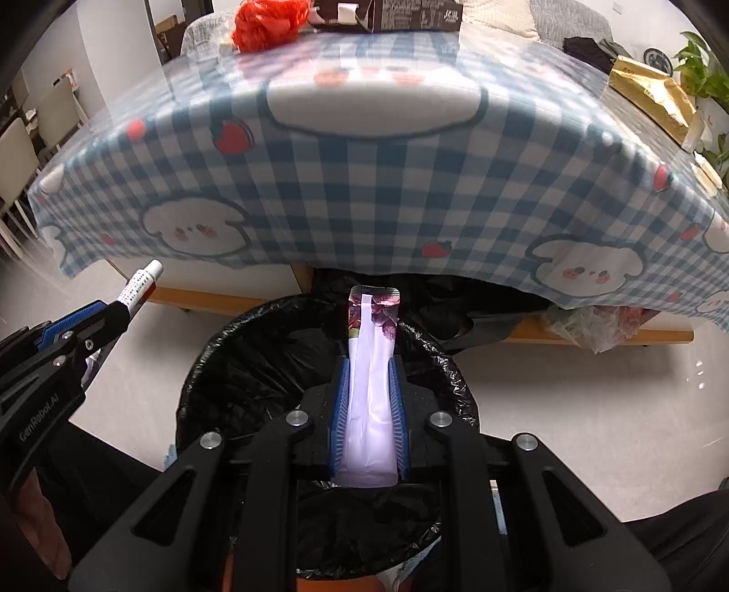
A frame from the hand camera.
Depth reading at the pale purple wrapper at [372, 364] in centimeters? about 11.6 cm
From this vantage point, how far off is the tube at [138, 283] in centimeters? about 13.3 cm
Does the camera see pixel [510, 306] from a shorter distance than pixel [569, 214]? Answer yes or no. no
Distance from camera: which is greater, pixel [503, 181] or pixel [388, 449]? pixel [503, 181]
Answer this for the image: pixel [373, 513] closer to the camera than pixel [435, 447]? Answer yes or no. no
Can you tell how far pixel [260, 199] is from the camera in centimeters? about 16.4 cm
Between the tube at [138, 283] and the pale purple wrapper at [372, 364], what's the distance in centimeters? about 15.3 cm
